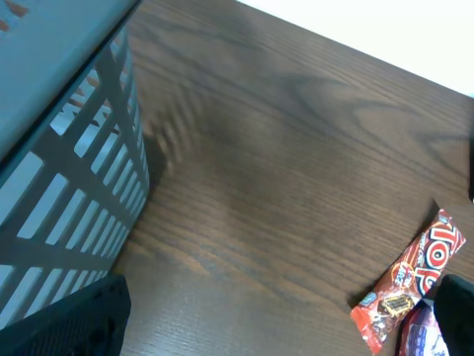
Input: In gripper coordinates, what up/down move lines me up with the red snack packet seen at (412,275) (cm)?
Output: down by 17
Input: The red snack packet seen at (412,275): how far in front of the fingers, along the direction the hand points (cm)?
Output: 19
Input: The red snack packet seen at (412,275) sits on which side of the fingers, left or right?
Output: right
